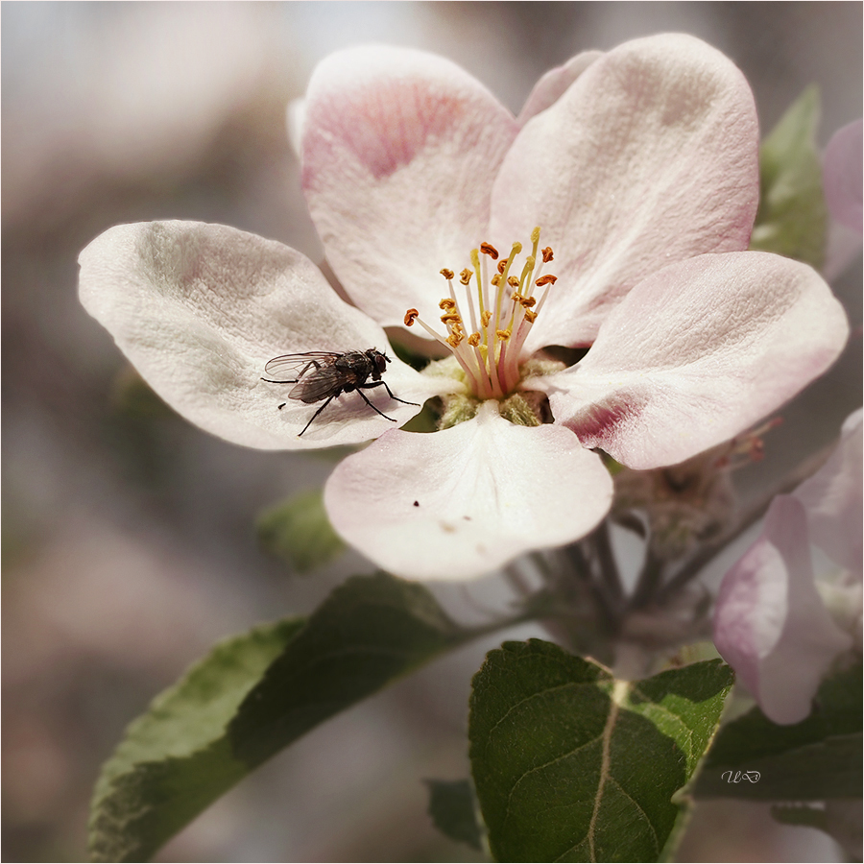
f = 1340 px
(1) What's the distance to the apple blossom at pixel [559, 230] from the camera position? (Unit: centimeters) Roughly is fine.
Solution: The camera is 8 cm from the apple blossom at pixel [559, 230].
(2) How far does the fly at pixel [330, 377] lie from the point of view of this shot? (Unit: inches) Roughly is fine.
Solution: Roughly 3 in.
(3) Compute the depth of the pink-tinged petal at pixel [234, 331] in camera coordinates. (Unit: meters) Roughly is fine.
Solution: Estimated at 0.07 m.
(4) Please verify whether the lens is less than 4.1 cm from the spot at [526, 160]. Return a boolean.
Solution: False
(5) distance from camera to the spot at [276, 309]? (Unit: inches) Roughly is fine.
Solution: Roughly 3 in.
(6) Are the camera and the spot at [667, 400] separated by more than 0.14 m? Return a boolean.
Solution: False
